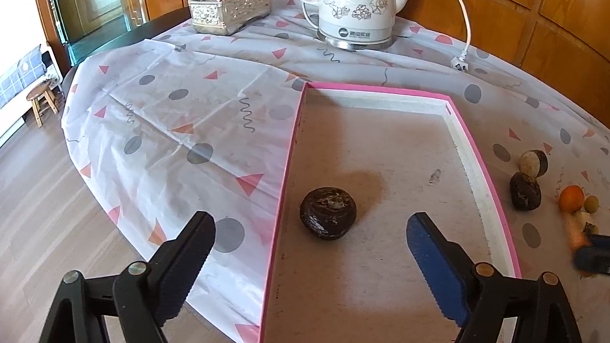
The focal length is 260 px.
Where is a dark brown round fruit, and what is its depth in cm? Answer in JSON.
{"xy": [327, 209], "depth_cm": 18.7}
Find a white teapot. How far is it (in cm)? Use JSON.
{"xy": [358, 2], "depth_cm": 39.1}
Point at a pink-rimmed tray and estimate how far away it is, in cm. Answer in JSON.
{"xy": [353, 317], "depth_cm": 14.8}
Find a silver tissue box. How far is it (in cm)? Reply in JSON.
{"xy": [225, 6], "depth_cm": 46.5}
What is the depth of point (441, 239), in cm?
8.3
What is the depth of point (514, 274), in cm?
13.6
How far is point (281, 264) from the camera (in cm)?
17.6
